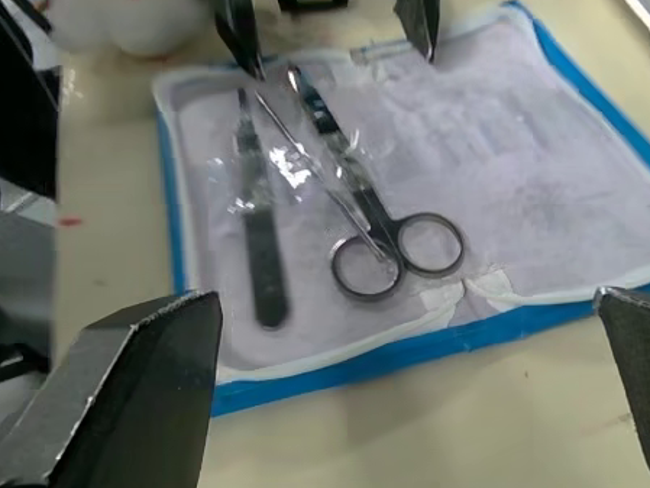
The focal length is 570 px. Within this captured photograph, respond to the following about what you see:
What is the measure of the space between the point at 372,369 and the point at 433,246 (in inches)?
2.10

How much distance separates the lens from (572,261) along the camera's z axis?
186 mm

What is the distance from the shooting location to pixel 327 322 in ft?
0.60

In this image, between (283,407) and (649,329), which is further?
(283,407)

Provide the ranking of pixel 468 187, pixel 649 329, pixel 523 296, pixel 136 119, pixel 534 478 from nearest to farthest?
pixel 649 329, pixel 534 478, pixel 523 296, pixel 468 187, pixel 136 119

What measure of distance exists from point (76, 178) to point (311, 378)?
0.447 ft

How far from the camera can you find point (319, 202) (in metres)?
0.22

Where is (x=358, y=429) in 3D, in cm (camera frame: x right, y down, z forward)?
(0.9, 5.2, 15.7)

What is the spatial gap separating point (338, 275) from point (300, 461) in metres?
0.06

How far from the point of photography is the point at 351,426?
158 mm

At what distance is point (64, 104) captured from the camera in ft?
0.90

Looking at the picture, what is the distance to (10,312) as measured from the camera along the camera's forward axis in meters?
0.37

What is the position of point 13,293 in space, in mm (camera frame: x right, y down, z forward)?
(-202, 32, 375)

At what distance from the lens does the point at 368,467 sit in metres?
0.15

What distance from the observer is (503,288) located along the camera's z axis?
182 mm

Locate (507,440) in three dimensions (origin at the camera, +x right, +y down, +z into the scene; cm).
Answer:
(4.9, 5.3, 14.9)

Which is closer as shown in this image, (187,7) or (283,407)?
(283,407)

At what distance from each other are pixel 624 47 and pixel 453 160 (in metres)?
0.12

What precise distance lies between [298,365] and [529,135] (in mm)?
138

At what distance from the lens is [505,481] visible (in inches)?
5.58

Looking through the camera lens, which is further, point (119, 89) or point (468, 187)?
point (119, 89)

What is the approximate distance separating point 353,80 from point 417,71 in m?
0.03

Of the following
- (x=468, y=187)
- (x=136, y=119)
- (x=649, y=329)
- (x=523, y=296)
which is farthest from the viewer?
(x=136, y=119)
